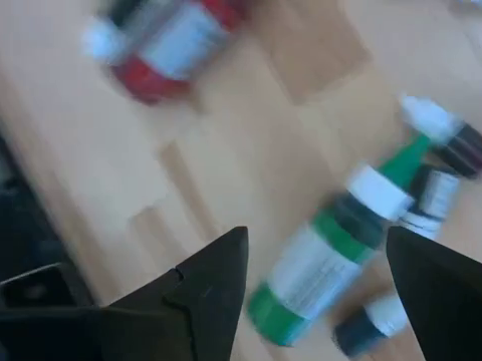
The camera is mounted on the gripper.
I need to line up with the green bottle. How far sideways? Measure in cm.
=> right by 1.1 cm
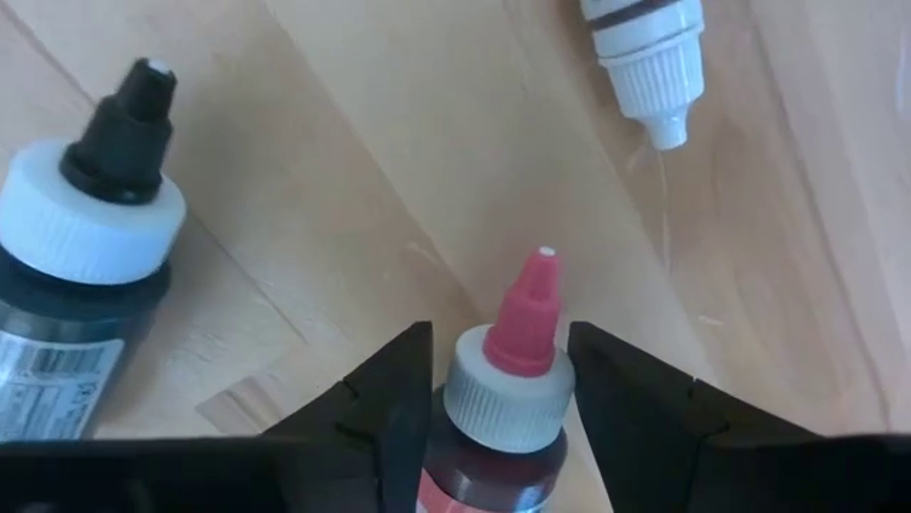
I need to line up with the pink nozzle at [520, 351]. How far sideways? Measure in cm.
=> right by 0.2 cm
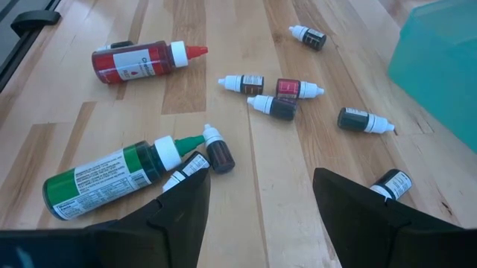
I need to line up with the red bottle at [123, 63]. How far sideways? Measure in cm.
=> left by 13.3 cm
